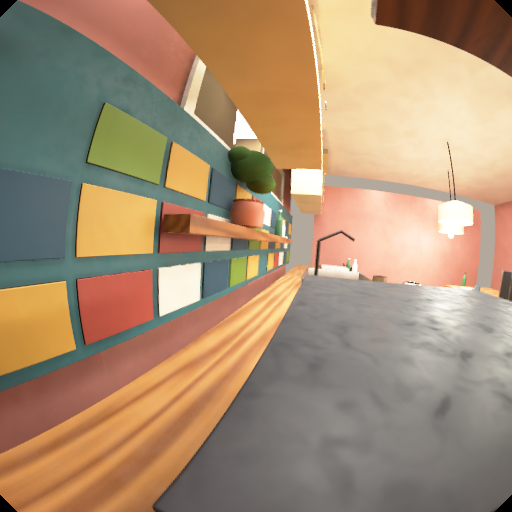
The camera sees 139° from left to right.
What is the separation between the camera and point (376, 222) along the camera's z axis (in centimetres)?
325.7

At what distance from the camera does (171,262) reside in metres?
0.72

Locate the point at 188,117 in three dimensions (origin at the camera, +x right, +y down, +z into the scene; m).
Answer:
(-0.264, -0.541, 0.672)

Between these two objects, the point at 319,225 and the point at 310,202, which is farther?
the point at 319,225

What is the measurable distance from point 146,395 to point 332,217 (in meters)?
3.66

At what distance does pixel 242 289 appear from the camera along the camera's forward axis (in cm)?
170.8

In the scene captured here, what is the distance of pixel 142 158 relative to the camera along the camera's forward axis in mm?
506

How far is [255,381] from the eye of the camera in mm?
92

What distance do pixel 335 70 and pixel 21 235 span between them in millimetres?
1948

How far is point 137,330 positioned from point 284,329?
58.9 cm

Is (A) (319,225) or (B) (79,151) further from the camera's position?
(A) (319,225)

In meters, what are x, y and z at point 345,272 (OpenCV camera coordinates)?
(0.991, 0.183, 2.187)

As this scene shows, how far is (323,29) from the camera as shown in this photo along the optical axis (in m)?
0.71

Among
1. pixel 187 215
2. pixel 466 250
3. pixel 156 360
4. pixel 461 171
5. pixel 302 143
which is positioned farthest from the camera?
pixel 466 250

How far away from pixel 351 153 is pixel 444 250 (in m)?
2.58

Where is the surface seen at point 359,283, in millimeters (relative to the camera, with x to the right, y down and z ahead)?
(219, 58, 407)

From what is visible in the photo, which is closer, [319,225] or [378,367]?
[378,367]

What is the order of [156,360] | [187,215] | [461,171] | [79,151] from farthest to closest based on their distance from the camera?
[461,171]
[156,360]
[187,215]
[79,151]

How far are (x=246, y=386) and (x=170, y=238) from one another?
67.9cm

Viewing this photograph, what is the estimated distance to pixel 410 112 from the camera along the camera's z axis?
1.29m

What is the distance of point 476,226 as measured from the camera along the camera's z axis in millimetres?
2538

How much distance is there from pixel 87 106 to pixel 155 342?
0.84 meters

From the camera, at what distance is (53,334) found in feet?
0.93
